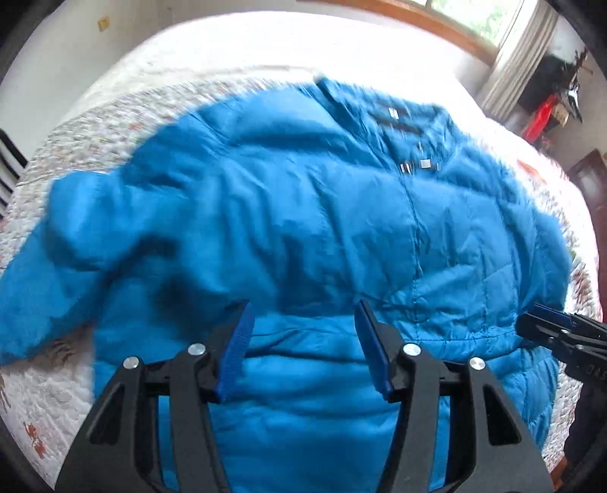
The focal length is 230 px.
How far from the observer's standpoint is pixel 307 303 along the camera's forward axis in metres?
0.14

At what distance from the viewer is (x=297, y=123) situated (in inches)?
7.92

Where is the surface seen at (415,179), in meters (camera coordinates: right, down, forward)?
(0.094, -0.059, 0.176)

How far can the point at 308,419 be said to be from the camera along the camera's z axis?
0.12m

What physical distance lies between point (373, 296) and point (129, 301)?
0.17 metres

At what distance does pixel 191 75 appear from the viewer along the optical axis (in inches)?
10.98

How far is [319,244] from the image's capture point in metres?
0.14

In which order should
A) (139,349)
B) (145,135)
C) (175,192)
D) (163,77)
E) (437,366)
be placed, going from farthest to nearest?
(163,77) > (145,135) > (175,192) > (139,349) > (437,366)

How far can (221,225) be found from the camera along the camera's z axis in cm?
13.8

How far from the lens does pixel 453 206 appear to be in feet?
0.53

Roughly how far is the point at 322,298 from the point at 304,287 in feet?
0.04

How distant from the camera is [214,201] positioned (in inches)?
5.62

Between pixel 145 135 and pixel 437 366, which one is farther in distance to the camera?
pixel 145 135

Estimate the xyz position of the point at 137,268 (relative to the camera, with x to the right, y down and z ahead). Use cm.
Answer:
(-11.6, 1.3, 13.1)

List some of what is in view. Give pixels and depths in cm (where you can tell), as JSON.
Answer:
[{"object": "white cover", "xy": [265, 49]}, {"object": "bright blue puffer jacket", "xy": [323, 227], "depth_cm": 14.5}]

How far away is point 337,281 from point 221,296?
0.233 feet

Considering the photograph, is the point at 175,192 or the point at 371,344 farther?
the point at 175,192

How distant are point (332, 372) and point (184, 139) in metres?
0.23
